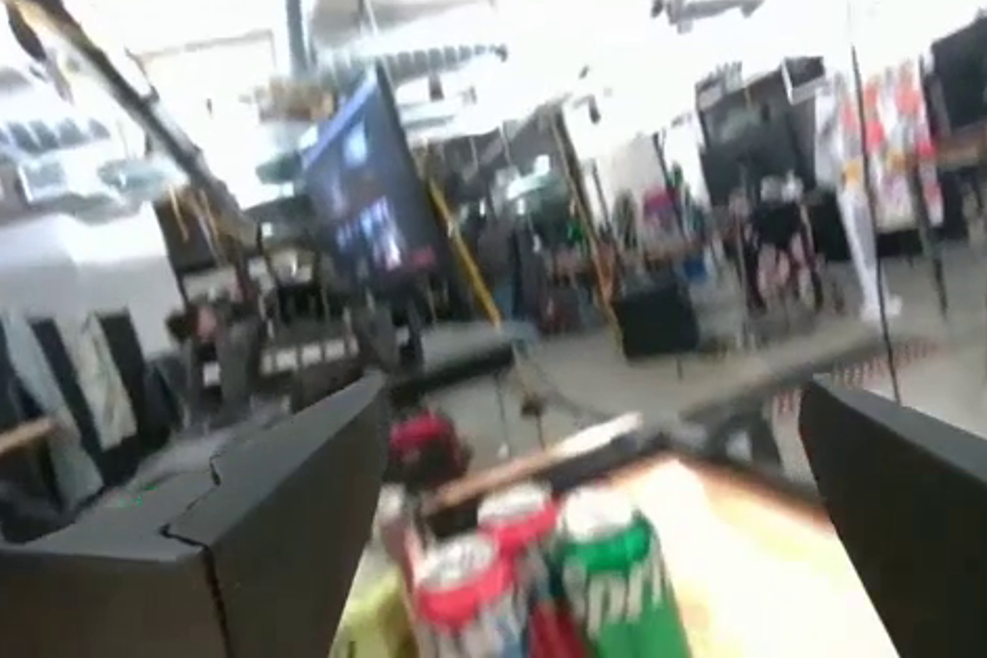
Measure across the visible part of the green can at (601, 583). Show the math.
True size ≈ 6.1 cm
Endpoints: (563, 595), (662, 565)
Size in pixels = √((662 - 563)² + (595 - 565)²) = 103 px
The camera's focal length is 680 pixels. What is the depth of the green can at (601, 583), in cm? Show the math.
Distance from the camera = focal length · true size / size in pixels = 680 · 6.1 / 103 = 40.3 cm
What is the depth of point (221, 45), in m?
4.069
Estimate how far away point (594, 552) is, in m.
0.390
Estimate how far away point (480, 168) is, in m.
5.541
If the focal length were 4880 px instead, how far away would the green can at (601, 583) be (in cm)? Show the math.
Distance from the camera = focal length · true size / size in pixels = 4880 · 6.1 / 103 = 289.0 cm
